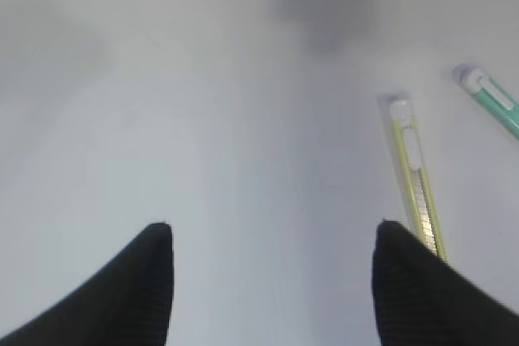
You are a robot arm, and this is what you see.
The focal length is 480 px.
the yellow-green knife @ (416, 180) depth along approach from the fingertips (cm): 19.6
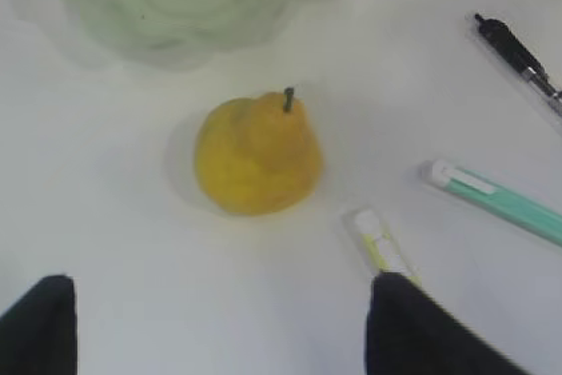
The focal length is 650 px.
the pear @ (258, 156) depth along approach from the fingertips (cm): 22.8
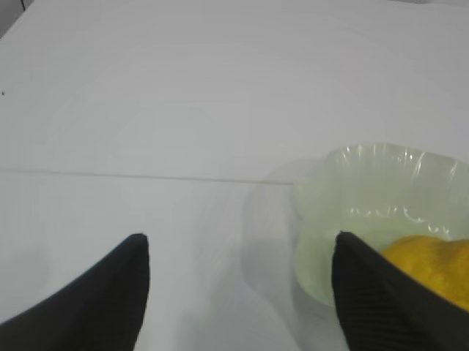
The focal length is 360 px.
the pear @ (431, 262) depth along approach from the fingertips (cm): 9.8
